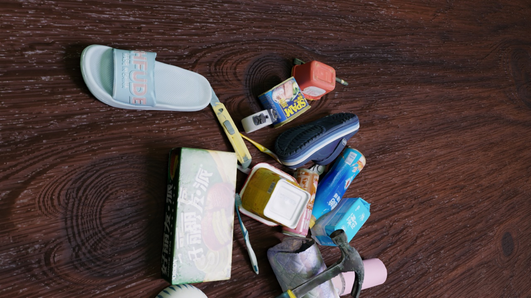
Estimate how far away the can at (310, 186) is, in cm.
84.1
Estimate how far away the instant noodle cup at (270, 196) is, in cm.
75.6
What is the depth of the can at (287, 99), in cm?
86.9
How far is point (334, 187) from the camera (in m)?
0.867
